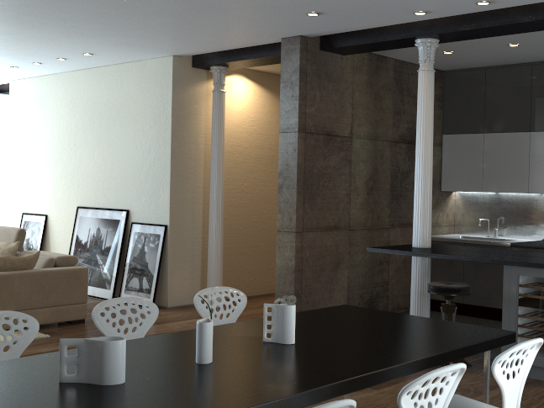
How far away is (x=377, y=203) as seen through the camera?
844cm

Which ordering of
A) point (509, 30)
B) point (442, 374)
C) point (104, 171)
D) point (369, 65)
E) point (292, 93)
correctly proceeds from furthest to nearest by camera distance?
1. point (104, 171)
2. point (369, 65)
3. point (292, 93)
4. point (509, 30)
5. point (442, 374)

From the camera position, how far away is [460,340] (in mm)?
3725

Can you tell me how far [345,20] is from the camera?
264 inches

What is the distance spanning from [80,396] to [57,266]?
5.47 meters

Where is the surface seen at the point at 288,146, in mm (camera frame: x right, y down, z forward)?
(172, -580, 7554)

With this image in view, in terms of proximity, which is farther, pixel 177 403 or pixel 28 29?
pixel 28 29

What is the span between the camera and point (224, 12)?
258 inches

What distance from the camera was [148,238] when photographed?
914 centimetres

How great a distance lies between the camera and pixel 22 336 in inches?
149

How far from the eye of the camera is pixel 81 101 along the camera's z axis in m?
10.3

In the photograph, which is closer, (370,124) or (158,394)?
(158,394)

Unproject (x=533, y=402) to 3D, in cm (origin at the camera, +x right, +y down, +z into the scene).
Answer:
(185, 140, 518)

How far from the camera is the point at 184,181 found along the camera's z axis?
29.8ft

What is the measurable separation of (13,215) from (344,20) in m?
6.95

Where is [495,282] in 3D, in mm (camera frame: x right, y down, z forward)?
(2556, 894, 8394)

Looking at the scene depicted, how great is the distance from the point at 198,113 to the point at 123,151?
1.16 meters

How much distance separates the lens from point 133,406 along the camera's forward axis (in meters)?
2.56

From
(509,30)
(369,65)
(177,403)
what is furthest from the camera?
(369,65)

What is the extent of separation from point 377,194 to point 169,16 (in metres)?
3.12

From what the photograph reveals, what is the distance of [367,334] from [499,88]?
5813mm

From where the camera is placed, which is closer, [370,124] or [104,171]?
[370,124]

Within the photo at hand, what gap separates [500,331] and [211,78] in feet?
20.1
